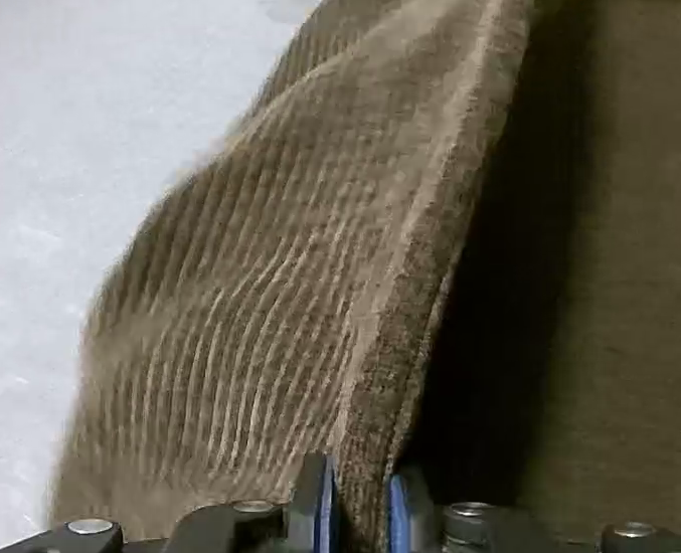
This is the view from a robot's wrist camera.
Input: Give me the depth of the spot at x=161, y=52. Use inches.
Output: 26.9 inches.
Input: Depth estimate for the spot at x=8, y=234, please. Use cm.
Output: 52.0 centimetres.
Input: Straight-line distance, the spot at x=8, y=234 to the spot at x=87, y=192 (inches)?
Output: 2.7 inches.
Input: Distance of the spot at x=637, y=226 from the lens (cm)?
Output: 35.5 centimetres.
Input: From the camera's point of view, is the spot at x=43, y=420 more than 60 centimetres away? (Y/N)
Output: N.
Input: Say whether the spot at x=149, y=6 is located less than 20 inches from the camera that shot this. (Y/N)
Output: N.
